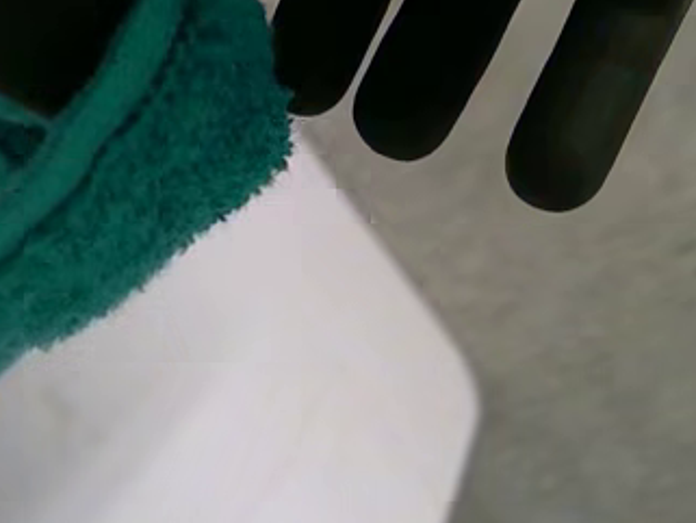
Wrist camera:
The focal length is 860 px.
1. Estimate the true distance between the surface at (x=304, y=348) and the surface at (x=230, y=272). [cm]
about 7cm
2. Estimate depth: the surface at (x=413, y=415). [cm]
about 65cm
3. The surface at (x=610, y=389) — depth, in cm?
about 74cm
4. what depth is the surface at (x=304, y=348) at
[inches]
about 23in
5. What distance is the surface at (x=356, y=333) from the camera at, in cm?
about 64cm
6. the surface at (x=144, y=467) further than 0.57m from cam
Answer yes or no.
no
